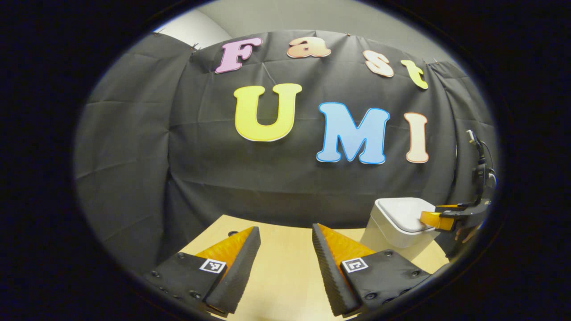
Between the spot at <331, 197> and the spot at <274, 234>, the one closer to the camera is the spot at <274, 234>.
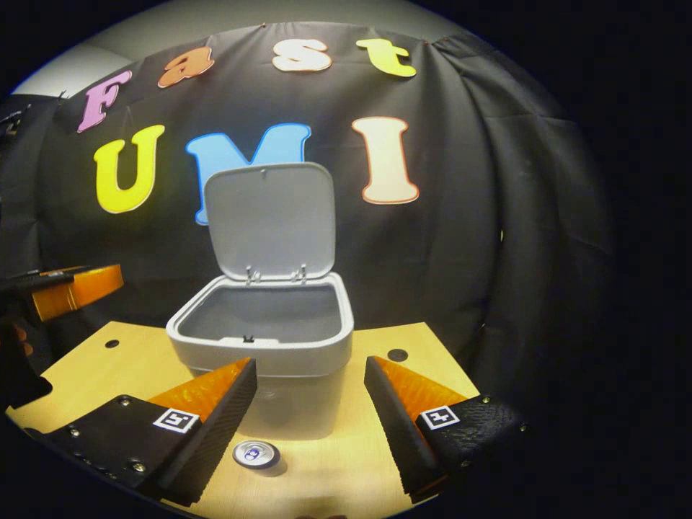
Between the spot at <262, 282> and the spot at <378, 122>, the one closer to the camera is the spot at <262, 282>.
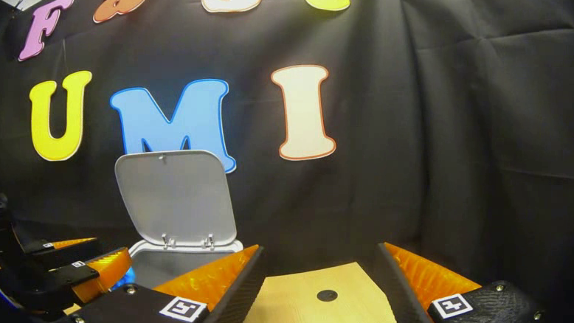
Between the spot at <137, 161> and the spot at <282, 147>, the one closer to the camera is the spot at <137, 161>.
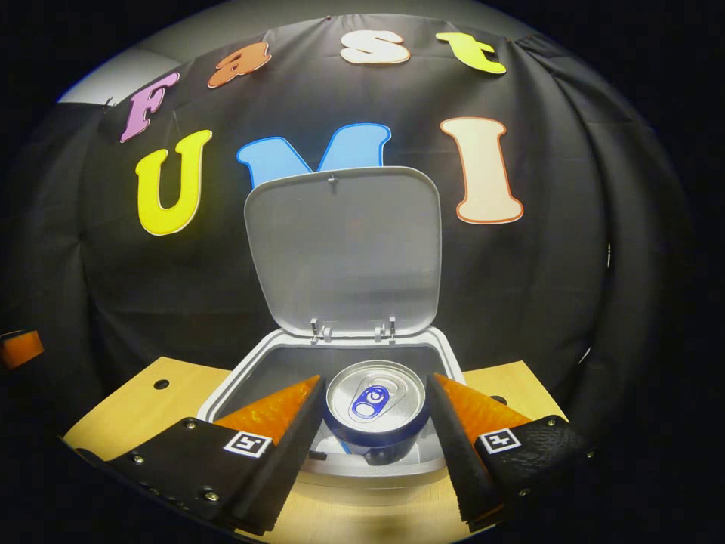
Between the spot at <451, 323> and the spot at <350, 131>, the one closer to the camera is the spot at <350, 131>.
